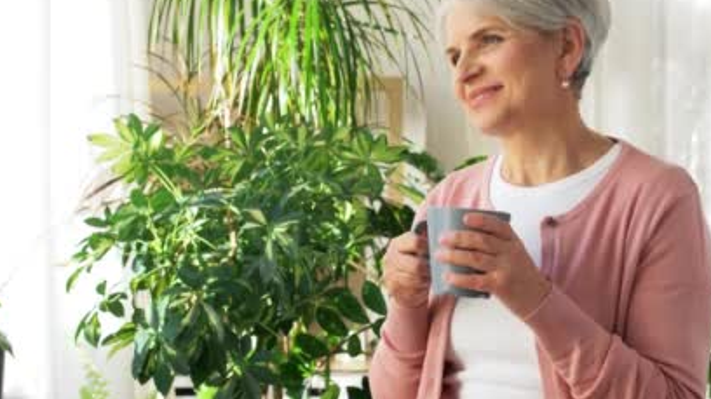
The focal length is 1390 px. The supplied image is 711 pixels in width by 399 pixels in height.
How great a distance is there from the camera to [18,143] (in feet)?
9.67

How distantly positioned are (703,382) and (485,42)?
0.45m

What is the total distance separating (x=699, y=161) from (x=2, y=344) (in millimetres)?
1898

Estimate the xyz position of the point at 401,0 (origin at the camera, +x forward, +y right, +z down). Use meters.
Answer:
(3.43, 0.11, -0.49)

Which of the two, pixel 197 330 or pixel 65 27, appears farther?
pixel 65 27

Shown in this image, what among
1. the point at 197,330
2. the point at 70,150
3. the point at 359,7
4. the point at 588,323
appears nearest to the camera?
the point at 588,323

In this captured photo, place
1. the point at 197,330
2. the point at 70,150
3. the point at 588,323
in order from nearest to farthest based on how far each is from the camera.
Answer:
the point at 588,323
the point at 197,330
the point at 70,150

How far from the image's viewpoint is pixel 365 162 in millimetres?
2544

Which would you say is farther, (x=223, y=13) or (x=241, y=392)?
(x=223, y=13)

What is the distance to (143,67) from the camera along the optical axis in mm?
3061

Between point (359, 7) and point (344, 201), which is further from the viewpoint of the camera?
point (359, 7)

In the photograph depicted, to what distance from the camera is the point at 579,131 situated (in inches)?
64.7

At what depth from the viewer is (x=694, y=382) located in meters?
1.50

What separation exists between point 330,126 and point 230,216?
0.27 meters

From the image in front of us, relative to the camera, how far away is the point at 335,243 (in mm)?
2488

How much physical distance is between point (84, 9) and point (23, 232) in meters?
0.49

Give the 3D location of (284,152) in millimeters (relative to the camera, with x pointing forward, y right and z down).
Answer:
(2510, -128, -85)

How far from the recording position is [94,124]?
292cm

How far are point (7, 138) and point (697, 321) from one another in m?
1.84

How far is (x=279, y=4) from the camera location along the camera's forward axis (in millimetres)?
2769

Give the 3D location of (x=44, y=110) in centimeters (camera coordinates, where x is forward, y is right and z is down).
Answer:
(282, -63, -18)

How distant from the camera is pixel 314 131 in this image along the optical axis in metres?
2.65

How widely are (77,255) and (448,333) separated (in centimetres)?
110
